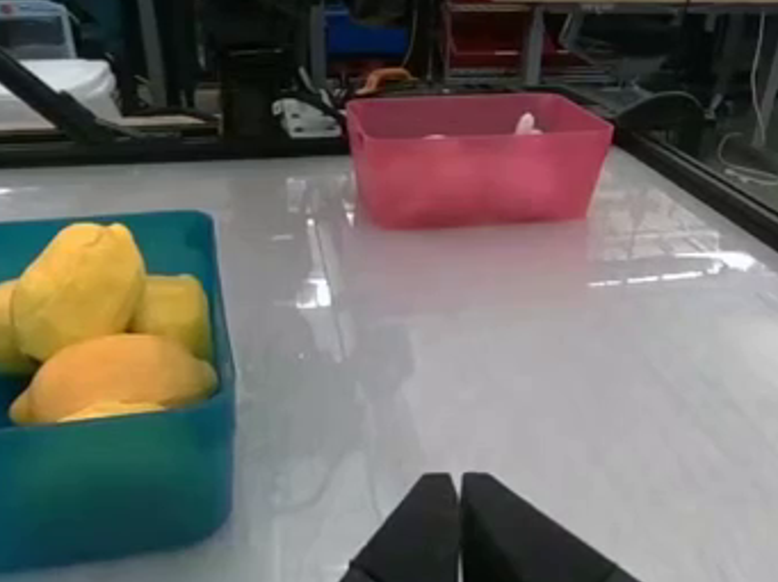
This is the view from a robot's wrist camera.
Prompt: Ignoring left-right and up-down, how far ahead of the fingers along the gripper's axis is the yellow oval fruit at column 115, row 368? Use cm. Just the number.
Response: 17.5

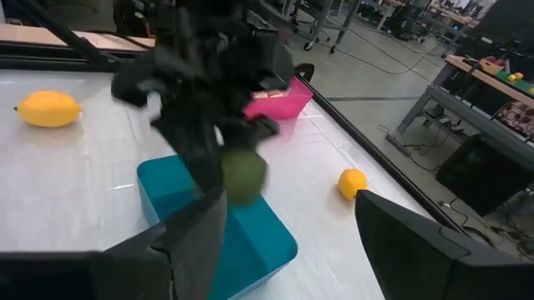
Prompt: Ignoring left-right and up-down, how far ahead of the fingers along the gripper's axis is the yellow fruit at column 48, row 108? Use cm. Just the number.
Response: 27.7

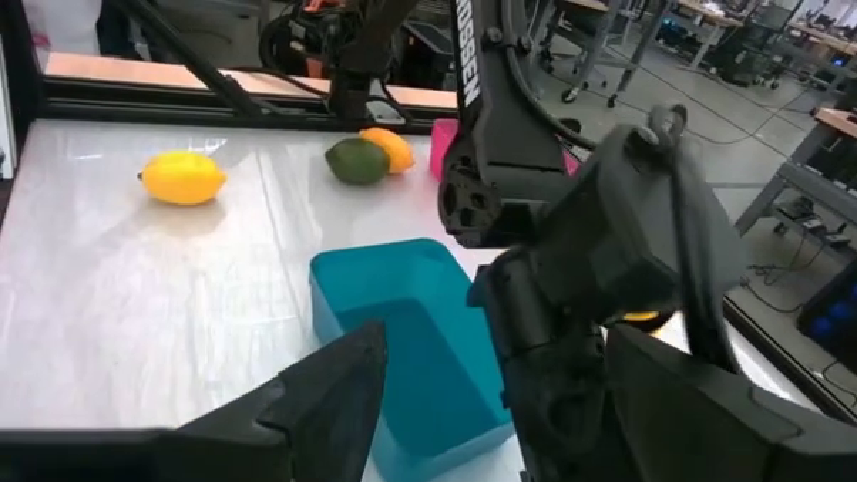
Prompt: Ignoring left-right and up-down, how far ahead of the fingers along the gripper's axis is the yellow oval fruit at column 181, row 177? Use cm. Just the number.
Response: 34.1

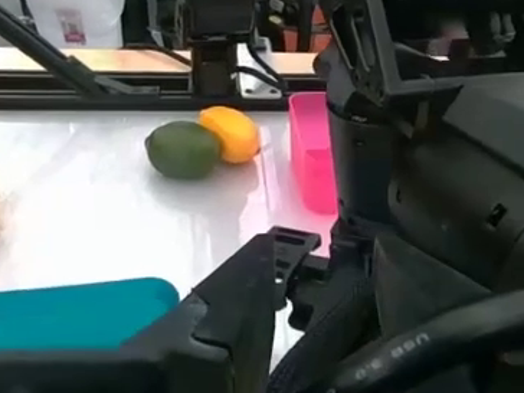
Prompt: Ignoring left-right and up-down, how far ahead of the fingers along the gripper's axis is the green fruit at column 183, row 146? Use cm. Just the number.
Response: 33.1

